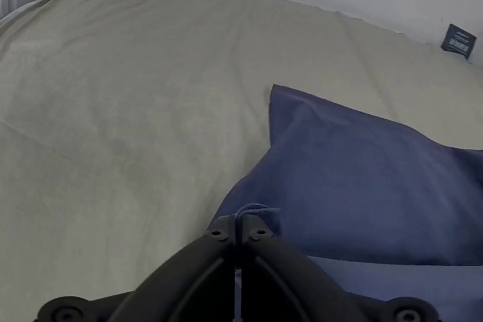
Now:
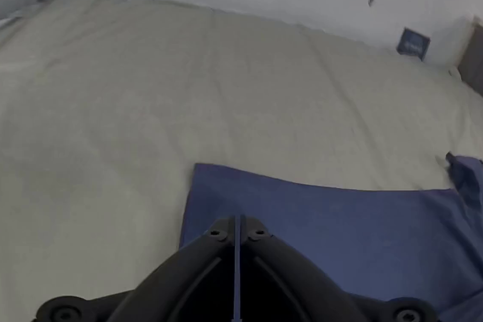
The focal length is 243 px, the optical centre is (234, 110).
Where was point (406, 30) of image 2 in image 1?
[452, 27]
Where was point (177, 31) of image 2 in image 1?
[204, 13]
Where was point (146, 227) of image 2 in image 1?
[129, 214]
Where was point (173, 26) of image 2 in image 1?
[201, 8]
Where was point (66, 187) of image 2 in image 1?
[59, 162]
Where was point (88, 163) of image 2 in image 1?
[85, 140]
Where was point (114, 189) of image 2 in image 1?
[105, 169]
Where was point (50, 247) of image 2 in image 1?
[32, 222]
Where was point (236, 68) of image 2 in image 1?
[261, 51]
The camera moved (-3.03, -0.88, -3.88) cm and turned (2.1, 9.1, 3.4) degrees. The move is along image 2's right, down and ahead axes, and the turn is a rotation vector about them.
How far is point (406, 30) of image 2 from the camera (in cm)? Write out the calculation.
Same point in image 1: (452, 27)
Lens distortion: too large to triangulate
Depth: about 90.9 cm
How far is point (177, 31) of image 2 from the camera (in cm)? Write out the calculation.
Same point in image 1: (204, 13)
Lens distortion: too large to triangulate
Depth: about 60.4 cm
